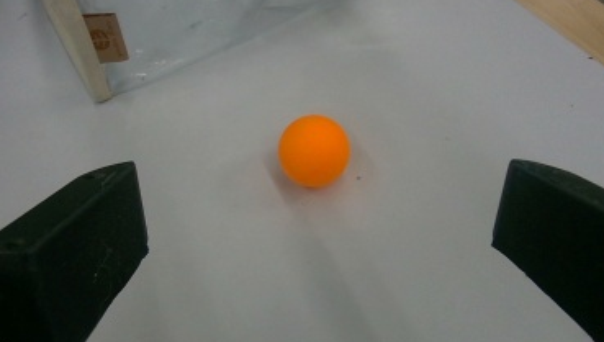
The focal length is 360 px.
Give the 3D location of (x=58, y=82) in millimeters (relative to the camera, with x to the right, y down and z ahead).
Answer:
(-174, -63, 249)

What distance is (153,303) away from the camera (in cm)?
17.7

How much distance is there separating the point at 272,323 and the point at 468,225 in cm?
12.2

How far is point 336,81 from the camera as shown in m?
0.257

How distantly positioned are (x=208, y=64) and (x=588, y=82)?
0.907ft

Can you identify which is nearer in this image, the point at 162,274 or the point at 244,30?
the point at 162,274

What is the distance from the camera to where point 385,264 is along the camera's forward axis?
19.0 centimetres

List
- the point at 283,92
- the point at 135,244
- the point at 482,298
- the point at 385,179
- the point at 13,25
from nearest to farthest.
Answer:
the point at 135,244 < the point at 482,298 < the point at 385,179 < the point at 283,92 < the point at 13,25

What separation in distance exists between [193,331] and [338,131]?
125 mm

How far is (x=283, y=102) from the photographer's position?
0.246m

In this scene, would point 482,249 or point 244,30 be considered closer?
point 482,249

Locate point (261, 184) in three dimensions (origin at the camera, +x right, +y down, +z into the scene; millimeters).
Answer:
(-25, 8, 213)

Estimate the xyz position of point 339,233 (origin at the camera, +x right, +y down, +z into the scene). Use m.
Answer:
(0.021, 0.035, 0.199)

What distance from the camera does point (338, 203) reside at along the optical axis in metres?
0.208

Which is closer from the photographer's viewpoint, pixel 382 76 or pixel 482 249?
pixel 482 249

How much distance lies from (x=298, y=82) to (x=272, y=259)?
0.129 metres

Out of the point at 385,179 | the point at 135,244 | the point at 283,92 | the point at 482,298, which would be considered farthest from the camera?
the point at 283,92

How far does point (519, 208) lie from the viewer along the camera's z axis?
3.16 inches

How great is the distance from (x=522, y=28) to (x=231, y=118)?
244mm

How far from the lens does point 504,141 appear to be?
0.767 feet

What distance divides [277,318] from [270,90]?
0.150 m

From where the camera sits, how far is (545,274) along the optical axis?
0.075m

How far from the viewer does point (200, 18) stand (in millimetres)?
287
